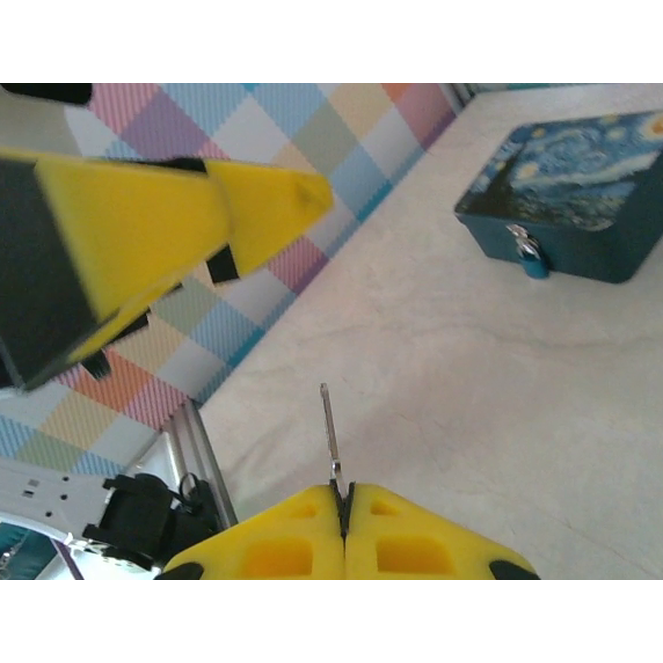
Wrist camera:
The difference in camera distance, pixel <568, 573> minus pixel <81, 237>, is eight inches.
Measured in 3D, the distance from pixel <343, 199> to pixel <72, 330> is twenty-nine inches.
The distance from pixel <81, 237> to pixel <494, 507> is fourteen inches.
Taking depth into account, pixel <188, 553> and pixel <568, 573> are thirteen inches apart.
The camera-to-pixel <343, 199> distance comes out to thirty-one inches.
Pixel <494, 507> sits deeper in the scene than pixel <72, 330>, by ten inches.
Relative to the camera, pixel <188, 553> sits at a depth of three inches.
